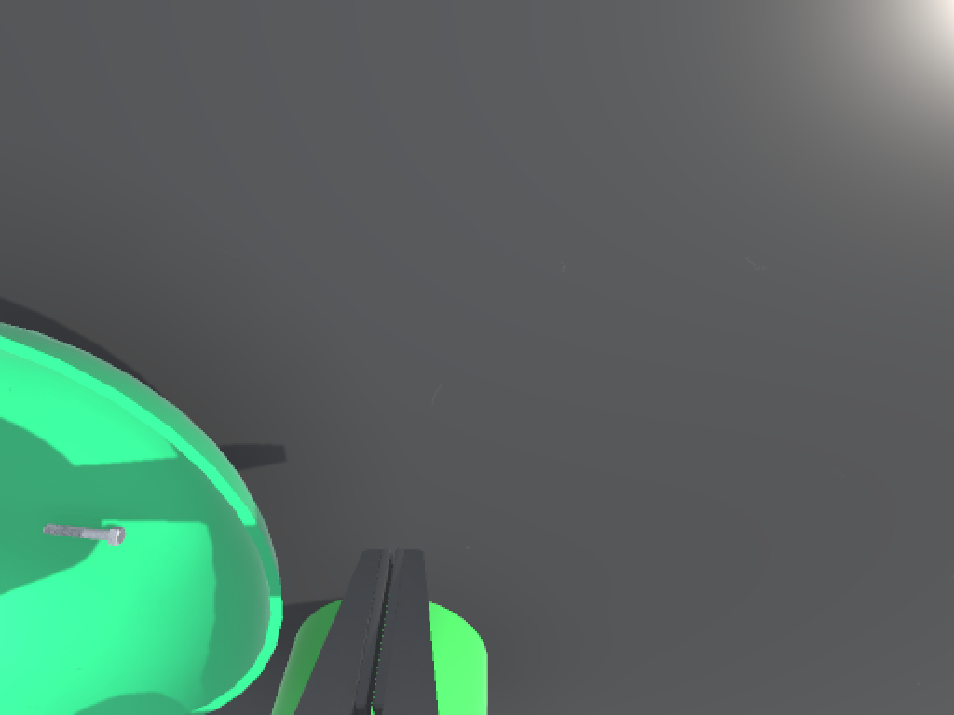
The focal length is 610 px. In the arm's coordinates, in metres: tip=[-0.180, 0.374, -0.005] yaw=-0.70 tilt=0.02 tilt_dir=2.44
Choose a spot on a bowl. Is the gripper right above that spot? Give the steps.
Bowl: at (142, 593)
Where the gripper would land: (417, 433)
Offset right in the picture ≈ -0.090 m
Offset up in the picture ≈ -0.060 m
Picture right, in the arm's axes = (cos(yaw), sin(yaw)) = (cos(-0.70), sin(-0.70)) = (0.765, -0.644)
Picture up, in the arm's axes = (-sin(yaw), cos(yaw)) = (0.644, 0.765)
Move = offset right * picture right + offset up * picture up = -0.090 * (0.765, -0.644) + (-0.060) * (0.644, 0.765) = (-0.107, 0.012) m
New position = tip + move = (-0.180, 0.374) + (-0.107, 0.012) = (-0.287, 0.386) m
Distance to move = sqrt((-0.107)^2 + 0.012^2) = 0.108 m
Lined up (within 0.02 m)? 0.108 >= 0.02, so no
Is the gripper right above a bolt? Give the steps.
Bolt: at (110, 535)
Where the gripper would land: (417, 433)
Offset right in the picture ≈ -0.091 m
Offset up in the picture ≈ -0.033 m
Picture right, in the arm's axes = (cos(yaw), sin(yaw)) = (cos(-0.70), sin(-0.70)) = (0.765, -0.644)
Picture up, in the arm's axes = (-sin(yaw), cos(yaw)) = (0.644, 0.765)
Move = offset right * picture right + offset up * picture up = -0.091 * (0.765, -0.644) + (-0.033) * (0.644, 0.765) = (-0.091, 0.033) m
New position = tip + move = (-0.180, 0.374) + (-0.091, 0.033) = (-0.271, 0.407) m
Distance to move = sqrt((-0.091)^2 + 0.033^2) = 0.097 m
Lined up (within 0.02 m)? 0.097 >= 0.02, so no
